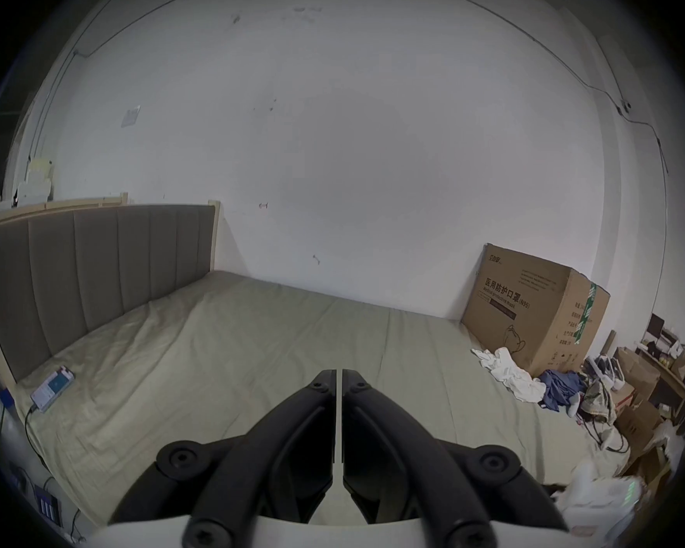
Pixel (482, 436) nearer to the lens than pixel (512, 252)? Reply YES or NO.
YES
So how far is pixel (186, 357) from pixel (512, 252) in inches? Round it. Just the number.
53
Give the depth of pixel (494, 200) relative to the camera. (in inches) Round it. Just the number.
41
